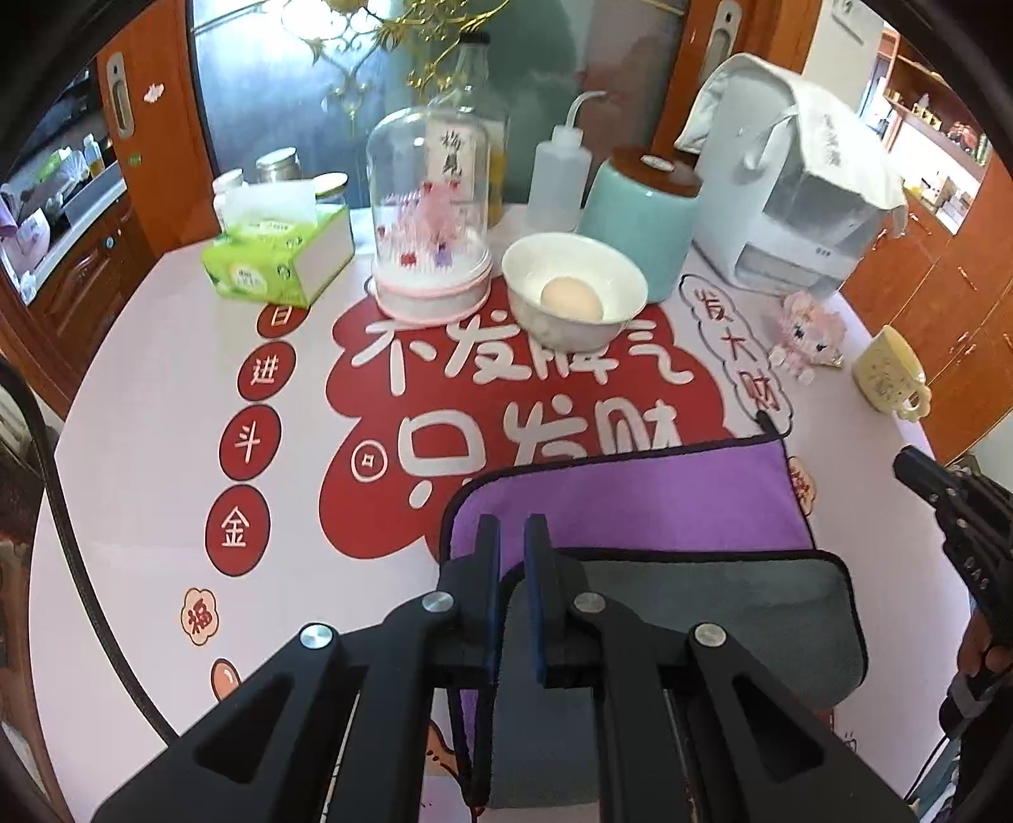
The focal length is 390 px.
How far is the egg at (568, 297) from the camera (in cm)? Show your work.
True span: about 4.8 cm
Edge pixels: (542, 290), (602, 307)
Span in pixels = sqrt((602 - 542)^2 + (307 - 290)^2) = 62 px
Depth = focal length * true span / span in pixels = 390 * 4.8 / 62 = 30.2 cm
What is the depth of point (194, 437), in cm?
24.1
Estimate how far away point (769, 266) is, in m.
0.378
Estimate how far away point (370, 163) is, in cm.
22.3
